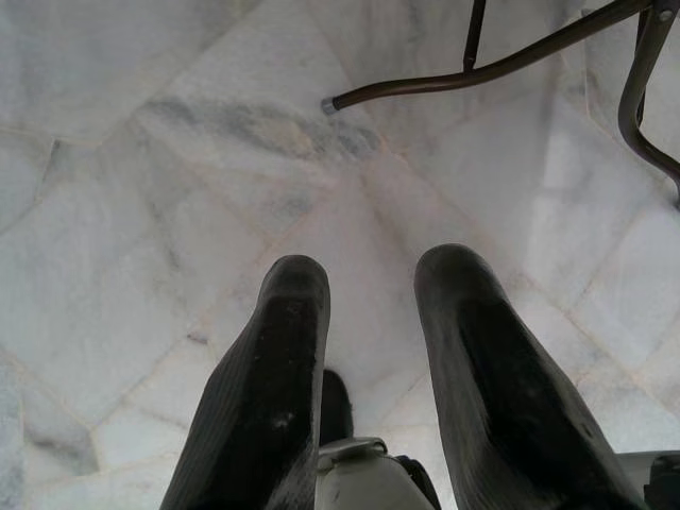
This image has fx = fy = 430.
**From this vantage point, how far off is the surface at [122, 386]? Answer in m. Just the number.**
0.647

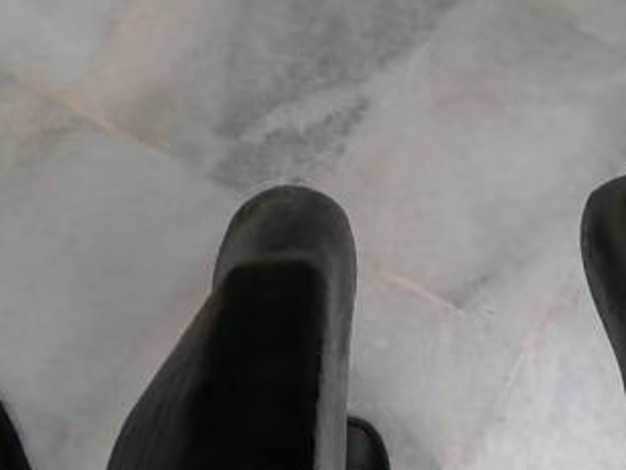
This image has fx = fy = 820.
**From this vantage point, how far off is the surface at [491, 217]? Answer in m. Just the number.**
0.656

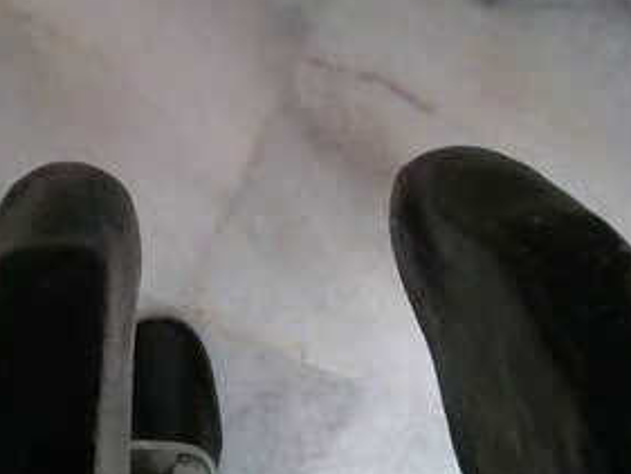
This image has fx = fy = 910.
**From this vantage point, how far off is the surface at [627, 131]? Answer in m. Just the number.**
0.693

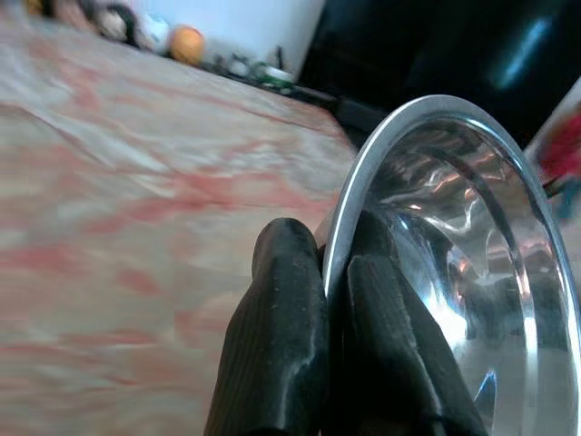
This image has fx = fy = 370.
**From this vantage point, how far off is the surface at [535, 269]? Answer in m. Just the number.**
0.156

